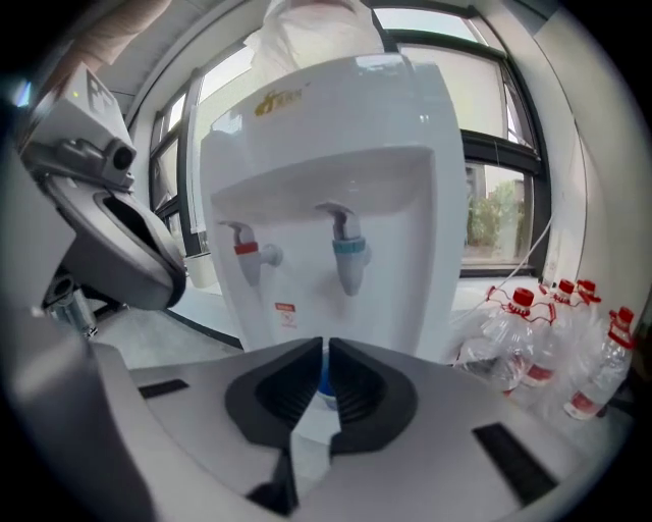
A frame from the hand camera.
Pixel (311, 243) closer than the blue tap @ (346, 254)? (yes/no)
No.

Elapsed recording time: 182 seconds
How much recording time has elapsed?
The elapsed recording time is 182 seconds.

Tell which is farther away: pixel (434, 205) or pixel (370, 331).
Pixel (370, 331).

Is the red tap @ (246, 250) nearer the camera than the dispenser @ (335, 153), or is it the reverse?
The dispenser.

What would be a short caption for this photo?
Robot gripper facing a water dispenser

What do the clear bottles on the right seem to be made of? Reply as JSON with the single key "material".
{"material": "plastic"}

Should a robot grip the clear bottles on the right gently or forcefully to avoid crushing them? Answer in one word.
Gently

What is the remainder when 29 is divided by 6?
It is 5

